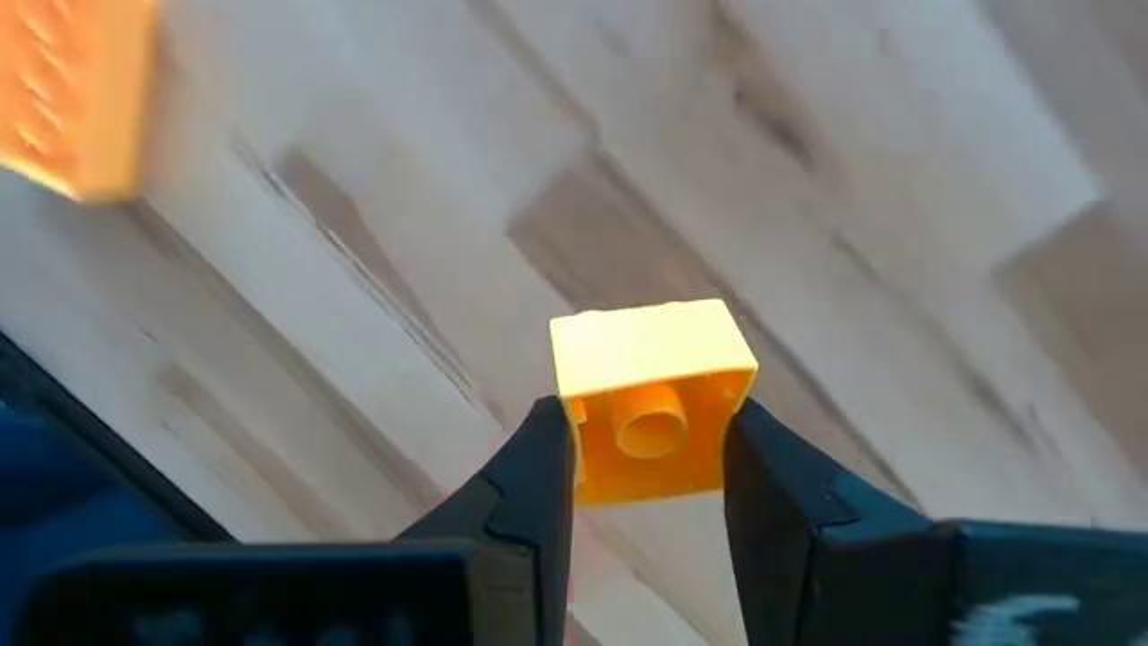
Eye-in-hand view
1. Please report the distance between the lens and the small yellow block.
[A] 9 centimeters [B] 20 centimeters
[A] 9 centimeters
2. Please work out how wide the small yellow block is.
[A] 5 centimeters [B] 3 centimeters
[B] 3 centimeters
